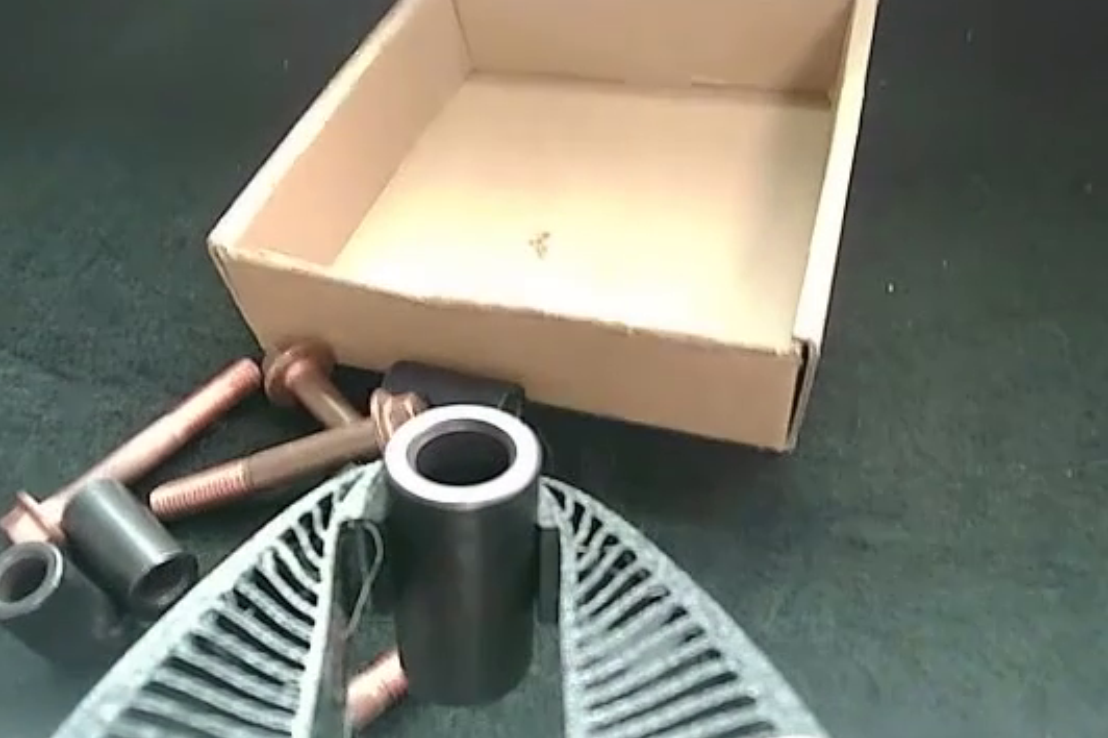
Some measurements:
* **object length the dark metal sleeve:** 4.2 cm
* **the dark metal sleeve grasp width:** 1.9 cm
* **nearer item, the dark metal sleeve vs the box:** The dark metal sleeve
